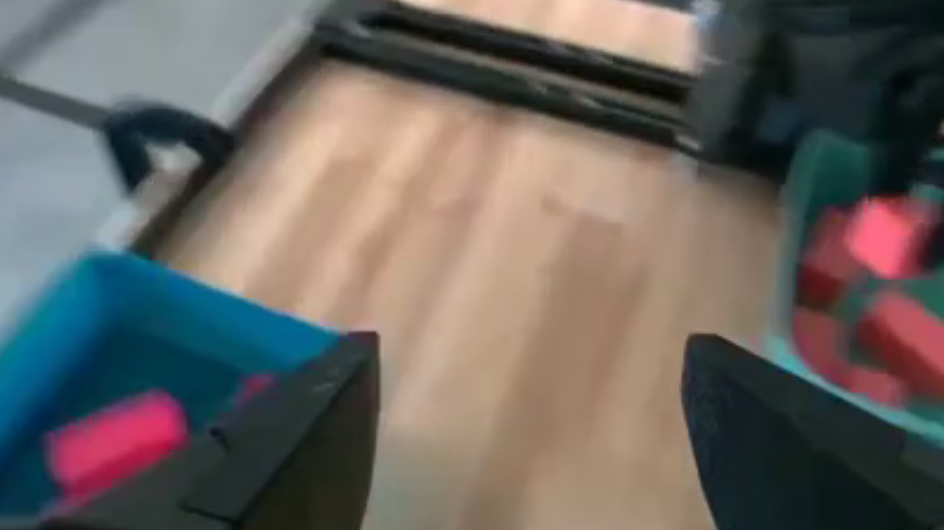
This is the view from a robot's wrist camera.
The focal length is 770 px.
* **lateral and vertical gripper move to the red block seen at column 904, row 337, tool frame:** Right by 237 millimeters, then down by 149 millimeters
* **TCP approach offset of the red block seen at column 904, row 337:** 299 millimeters
